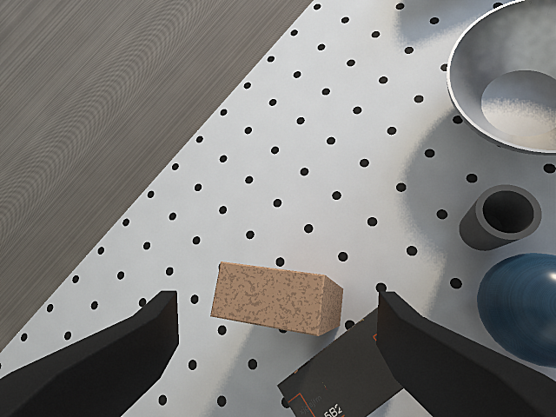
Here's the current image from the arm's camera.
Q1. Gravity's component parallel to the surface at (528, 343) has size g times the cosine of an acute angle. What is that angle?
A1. about 39 deg

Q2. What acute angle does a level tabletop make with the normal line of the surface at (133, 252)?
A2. about 90 deg

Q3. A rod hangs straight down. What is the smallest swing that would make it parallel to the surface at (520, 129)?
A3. about 90 deg

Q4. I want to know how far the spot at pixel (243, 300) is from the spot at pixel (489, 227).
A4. about 157 millimeters

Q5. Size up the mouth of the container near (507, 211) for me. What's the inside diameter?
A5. about 28 millimeters

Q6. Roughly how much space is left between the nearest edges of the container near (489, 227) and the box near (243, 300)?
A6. about 97 millimeters

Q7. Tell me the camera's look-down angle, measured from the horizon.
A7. about 67 deg

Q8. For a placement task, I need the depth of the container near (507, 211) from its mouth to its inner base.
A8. about 47 millimeters

